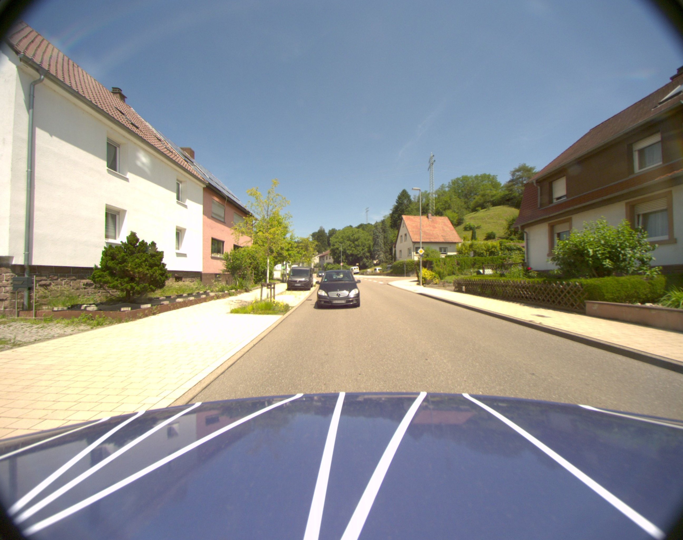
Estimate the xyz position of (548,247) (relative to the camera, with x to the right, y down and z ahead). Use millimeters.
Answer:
(11189, -1355, 13055)

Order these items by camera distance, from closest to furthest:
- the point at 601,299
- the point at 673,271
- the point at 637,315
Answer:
the point at 637,315, the point at 601,299, the point at 673,271

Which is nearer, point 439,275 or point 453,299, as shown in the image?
point 453,299

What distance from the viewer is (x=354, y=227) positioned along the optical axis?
249 feet

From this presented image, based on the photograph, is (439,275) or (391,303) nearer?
(391,303)

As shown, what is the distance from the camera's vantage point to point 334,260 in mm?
74791

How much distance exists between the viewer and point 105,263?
774cm

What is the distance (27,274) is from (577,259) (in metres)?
16.1

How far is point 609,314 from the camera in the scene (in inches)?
235

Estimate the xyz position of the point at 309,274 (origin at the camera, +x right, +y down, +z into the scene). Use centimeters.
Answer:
(-276, 13, 1990)

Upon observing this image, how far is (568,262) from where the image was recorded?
7.49m

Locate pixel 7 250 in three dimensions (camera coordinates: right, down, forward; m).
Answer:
(-8.86, -0.58, 6.34)

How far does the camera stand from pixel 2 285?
253 inches

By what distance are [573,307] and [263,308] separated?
9.70 meters

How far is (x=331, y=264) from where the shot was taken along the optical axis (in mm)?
70783

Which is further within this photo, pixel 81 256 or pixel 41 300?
pixel 81 256

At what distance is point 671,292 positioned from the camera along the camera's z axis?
20.4 feet

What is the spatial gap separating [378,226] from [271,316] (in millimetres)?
63268

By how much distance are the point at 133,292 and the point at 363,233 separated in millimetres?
68452

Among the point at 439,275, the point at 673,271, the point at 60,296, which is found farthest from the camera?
the point at 439,275

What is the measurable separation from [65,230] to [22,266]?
161 cm

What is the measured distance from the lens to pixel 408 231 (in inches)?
1659

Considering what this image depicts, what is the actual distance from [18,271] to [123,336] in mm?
4083
